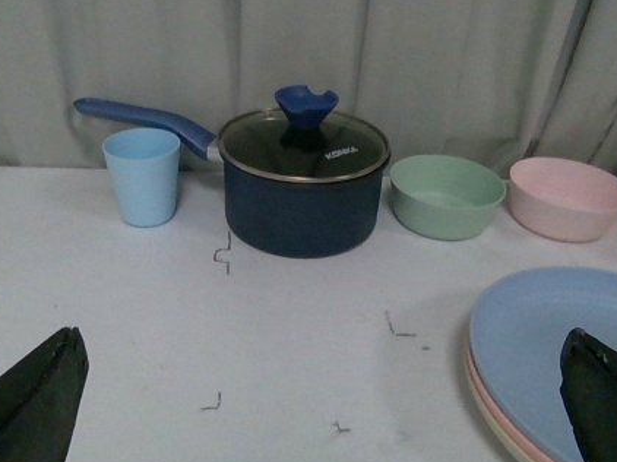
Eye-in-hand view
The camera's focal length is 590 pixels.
Query: Is the distance from the camera to pixel (37, 215) greater than the distance to pixel (418, 401)?
a) No
b) Yes
Result: b
Query: Is the distance from the camera to pixel (496, 199) greater than the distance to pixel (182, 451)?
a) No
b) Yes
Result: b
Query: Is the distance from the camera to pixel (573, 344) greater than the distance to pixel (508, 296)?
a) No
b) Yes
Result: a
Query: How far off is pixel (184, 361) from whoever took this picture?
a) 134.1 cm
b) 77.4 cm
c) 44.7 cm
Result: c
